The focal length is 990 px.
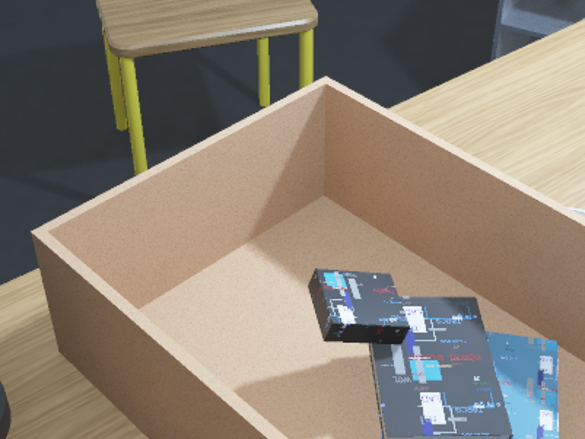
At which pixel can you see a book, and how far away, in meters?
(439, 378), 0.947 meters

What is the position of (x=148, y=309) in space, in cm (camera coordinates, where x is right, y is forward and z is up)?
(-16.1, 110.0, -10.1)

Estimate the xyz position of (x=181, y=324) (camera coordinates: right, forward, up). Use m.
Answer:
(-0.121, 1.082, -0.115)

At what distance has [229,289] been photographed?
1.124m

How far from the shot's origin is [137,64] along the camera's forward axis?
2778 mm

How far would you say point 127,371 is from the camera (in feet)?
3.036

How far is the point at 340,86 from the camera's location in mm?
1139

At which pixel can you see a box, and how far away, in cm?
(358, 307), 95.7 cm

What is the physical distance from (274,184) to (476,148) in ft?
1.050

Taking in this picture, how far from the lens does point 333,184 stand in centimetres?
122.6

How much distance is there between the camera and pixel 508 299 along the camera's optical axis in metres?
1.081

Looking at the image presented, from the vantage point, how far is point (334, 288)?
967mm

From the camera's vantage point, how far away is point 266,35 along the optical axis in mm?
2028
